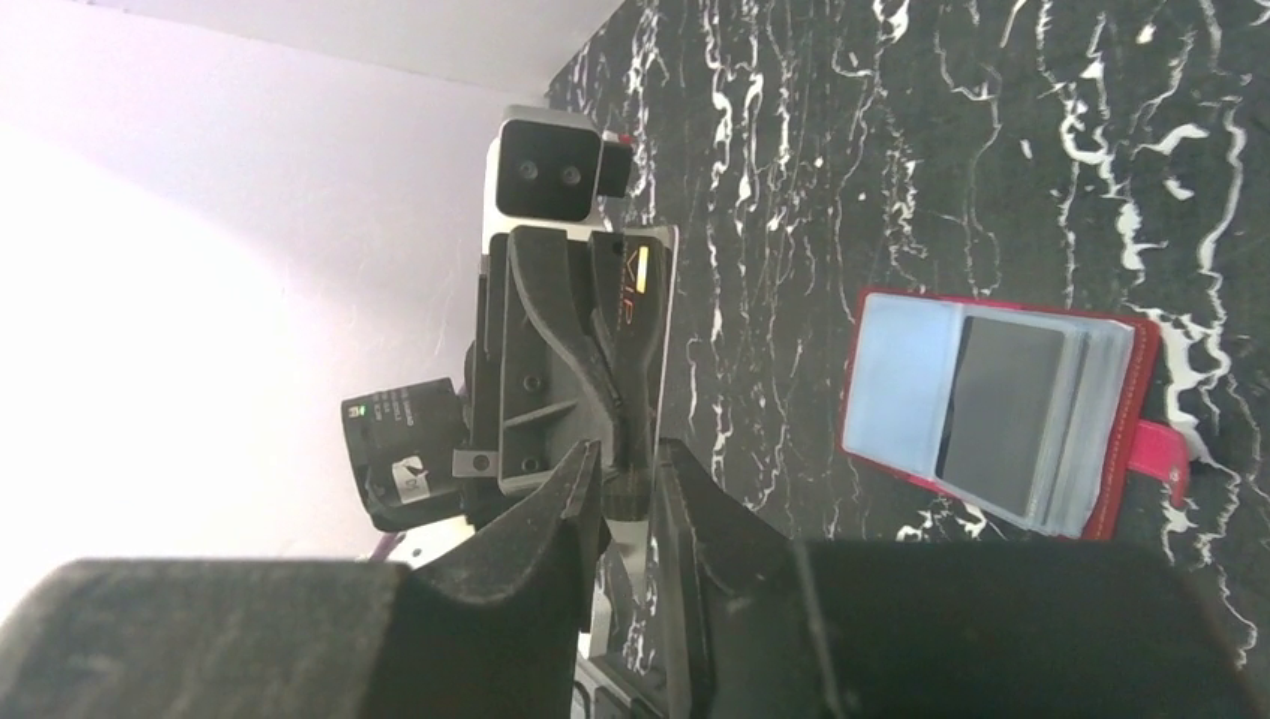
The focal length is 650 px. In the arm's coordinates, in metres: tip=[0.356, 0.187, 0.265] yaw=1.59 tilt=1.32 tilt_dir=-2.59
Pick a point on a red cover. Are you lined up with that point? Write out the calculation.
Red cover: pixel (1144, 366)
Spot straight below the gripper: (1153, 436)
Offset right in the image ~ 0.001 m
Offset up in the image ~ 0.029 m
Image right, in the arm's axes = (cos(yaw), sin(yaw)) = (cos(1.59), sin(1.59)) = (-0.019, 1.000)
Image up, in the arm's axes = (-sin(yaw), cos(yaw)) = (-1.000, -0.019)
Move = offset right * image right + offset up * image up = 0.001 * (-0.019, 1.000) + 0.029 * (-1.000, -0.019) = (-0.029, 0.000) m
New position = tip + move = (0.356, 0.187) + (-0.029, 0.000) = (0.327, 0.187) m
Length of the move = sqrt((-0.029)**2 + 0.000**2) = 0.029 m
Lined up (within 0.02 m)? 0.029 >= 0.02, so no
